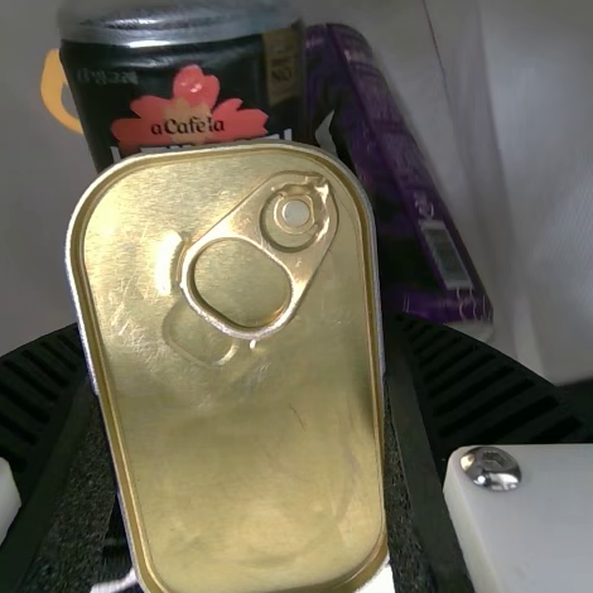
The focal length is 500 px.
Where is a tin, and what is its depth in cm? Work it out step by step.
Location: (266, 447)
Edge pixels: (96, 385), (380, 360)
Size in pixels = sqrt((380 - 96)^2 + (385 - 360)^2) = 285 px
True size ≈ 5.2 cm
Depth = focal length * true size / size in pixels = 500 * 5.2 / 285 = 9.1 cm
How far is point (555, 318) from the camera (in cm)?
23.8
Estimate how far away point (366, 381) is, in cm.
9.5
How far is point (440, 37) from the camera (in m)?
0.279
